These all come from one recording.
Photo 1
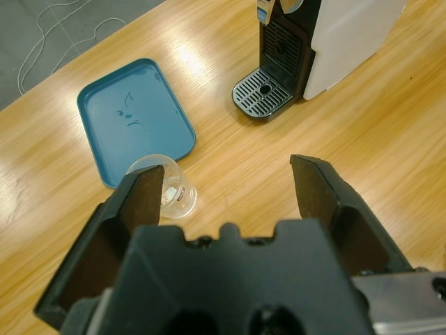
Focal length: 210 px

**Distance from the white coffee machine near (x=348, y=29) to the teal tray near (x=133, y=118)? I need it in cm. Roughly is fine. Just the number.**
35

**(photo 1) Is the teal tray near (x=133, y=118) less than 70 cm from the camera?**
yes

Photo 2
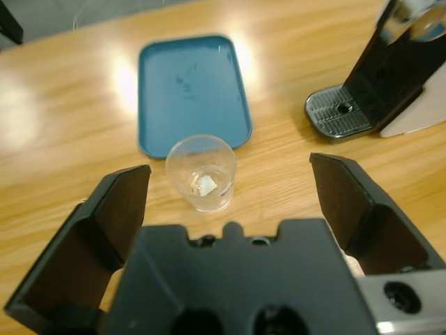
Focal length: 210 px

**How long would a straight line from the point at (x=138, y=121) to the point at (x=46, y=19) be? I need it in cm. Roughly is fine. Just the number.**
221

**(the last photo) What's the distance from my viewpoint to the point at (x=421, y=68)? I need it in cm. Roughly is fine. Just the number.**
20

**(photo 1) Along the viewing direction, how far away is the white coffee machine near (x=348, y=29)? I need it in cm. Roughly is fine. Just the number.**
25

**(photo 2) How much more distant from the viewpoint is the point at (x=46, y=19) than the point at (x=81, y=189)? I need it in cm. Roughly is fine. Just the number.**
131

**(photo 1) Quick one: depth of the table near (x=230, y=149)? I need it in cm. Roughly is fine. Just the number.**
34

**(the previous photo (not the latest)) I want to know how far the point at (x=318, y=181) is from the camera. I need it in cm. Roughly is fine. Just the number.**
9

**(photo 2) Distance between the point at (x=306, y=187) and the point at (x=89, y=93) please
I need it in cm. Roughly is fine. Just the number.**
38

